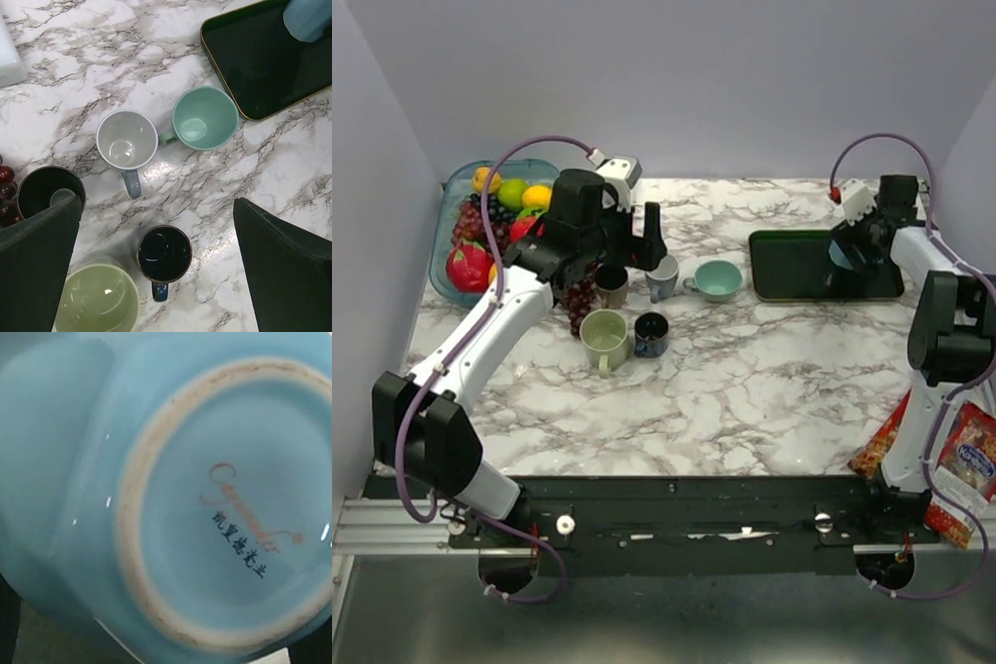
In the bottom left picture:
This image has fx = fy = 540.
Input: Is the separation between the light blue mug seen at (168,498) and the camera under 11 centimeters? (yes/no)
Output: Yes.
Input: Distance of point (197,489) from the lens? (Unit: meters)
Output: It's roughly 0.083 meters from the lens.
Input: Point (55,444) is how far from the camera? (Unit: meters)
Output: Close to 0.083 meters.
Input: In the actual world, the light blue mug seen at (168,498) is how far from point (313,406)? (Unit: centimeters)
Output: ~2.9 centimeters
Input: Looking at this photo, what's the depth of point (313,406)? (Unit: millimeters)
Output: 87 millimeters, roughly.
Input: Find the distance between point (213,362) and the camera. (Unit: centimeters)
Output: 7.8 centimeters from the camera.
